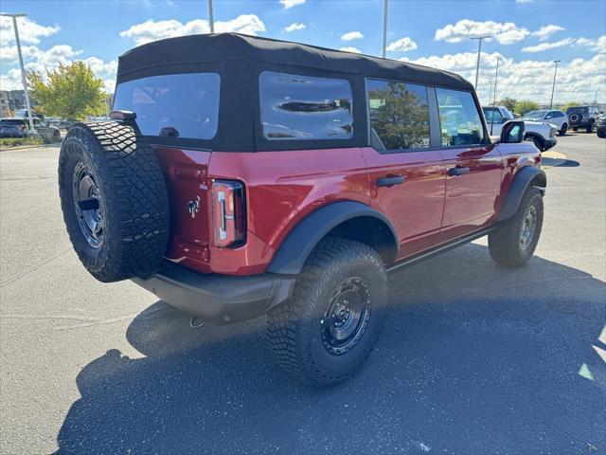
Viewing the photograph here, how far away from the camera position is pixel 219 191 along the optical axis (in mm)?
2023

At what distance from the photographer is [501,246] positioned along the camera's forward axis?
4453 millimetres

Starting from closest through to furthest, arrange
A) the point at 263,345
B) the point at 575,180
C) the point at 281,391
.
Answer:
the point at 281,391 → the point at 263,345 → the point at 575,180

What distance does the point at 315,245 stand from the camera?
2273 mm

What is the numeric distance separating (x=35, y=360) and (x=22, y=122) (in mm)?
31257

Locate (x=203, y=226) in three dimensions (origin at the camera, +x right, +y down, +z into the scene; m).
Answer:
(-0.54, -0.01, 2.16)

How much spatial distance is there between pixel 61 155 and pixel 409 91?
98.7 inches

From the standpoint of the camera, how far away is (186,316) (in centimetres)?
351

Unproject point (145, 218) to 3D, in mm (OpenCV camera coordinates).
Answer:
(-836, -48, 2115)

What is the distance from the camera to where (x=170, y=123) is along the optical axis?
2.49 m

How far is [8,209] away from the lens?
7.37m

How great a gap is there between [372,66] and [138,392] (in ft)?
8.69

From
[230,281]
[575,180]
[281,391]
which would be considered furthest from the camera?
[575,180]

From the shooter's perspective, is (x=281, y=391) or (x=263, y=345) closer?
(x=281, y=391)

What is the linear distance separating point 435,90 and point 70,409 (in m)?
3.50

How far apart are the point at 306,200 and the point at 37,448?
1.94m

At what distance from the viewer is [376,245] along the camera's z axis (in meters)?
2.93

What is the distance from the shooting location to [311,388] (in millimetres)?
2553

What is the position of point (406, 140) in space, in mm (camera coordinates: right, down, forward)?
(794, -663, 3053)

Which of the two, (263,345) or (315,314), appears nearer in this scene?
(315,314)

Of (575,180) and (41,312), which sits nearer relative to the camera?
(41,312)

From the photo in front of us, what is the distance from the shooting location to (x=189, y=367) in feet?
9.12

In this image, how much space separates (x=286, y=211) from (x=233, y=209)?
32cm
